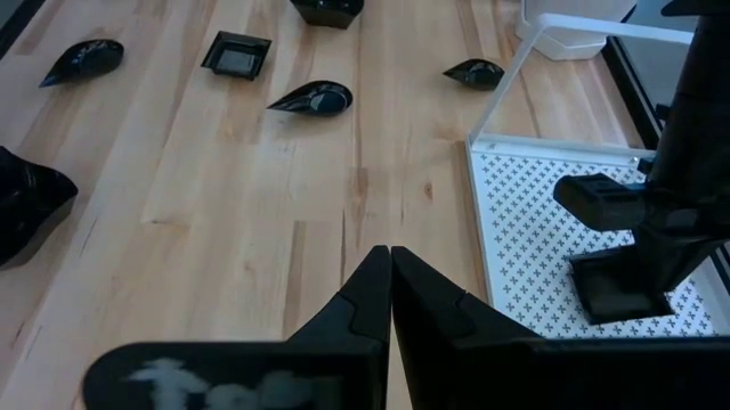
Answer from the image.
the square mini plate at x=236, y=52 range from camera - 41.7 cm
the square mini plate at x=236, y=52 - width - 5.8 cm
